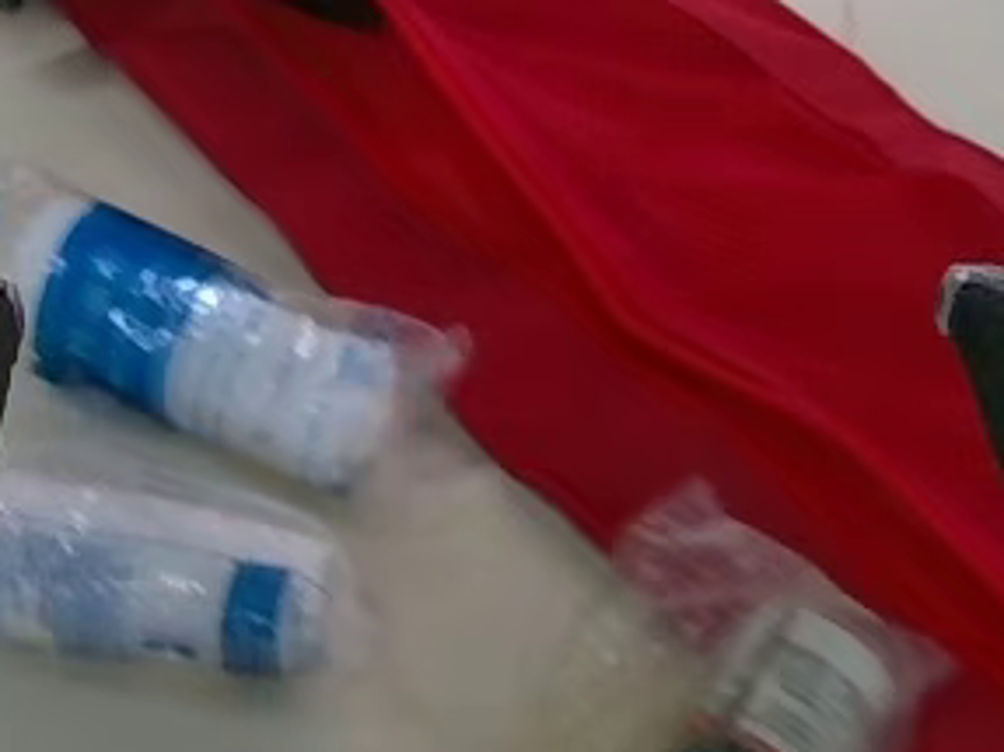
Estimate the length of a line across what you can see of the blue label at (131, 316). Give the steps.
Real span ≈ 3.4 cm
Endpoints: (99, 386), (170, 234)
Span in pixels = √((170 - 99)² + (386 - 234)²) = 168 px
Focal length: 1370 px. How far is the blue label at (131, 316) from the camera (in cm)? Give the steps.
Depth = focal length × real span / span in pixels = 1370 × 3.4 / 168 = 27.7 cm
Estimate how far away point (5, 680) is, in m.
0.23
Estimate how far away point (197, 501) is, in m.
0.25
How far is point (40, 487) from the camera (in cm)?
24.9
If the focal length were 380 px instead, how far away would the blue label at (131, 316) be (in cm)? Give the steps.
Depth = focal length × real span / span in pixels = 380 × 3.4 / 168 = 7.7 cm
